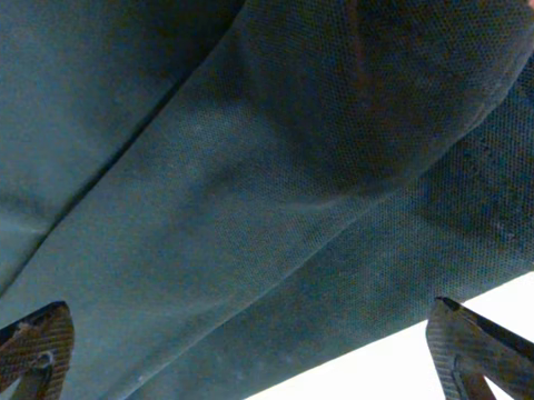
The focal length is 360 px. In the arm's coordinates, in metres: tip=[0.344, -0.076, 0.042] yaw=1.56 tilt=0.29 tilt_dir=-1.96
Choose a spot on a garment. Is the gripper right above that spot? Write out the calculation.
Garment: pixel (236, 171)
Where the gripper would land: (284, 244)
Gap right in the picture ≈ -0.020 m
Gap up in the picture ≈ 0.029 m
Picture right, in the arm's axes = (cos(yaw), sin(yaw)) = (cos(1.56), sin(1.56)) = (0.011, 1.000)
Picture up, in the arm's axes = (-sin(yaw), cos(yaw)) = (-1.000, 0.011)
Move = gap right * picture right + gap up * picture up = -0.020 * (0.011, 1.000) + 0.029 * (-1.000, 0.011) = (-0.029, -0.020) m
Target = tip + move = (0.344, -0.076) + (-0.029, -0.020) = (0.315, -0.096) m
Distance to move = sqrt((-0.029)^2 + (-0.020)^2) = 0.035 m
Lined up (within 0.02 m)? 0.035 >= 0.02, so no
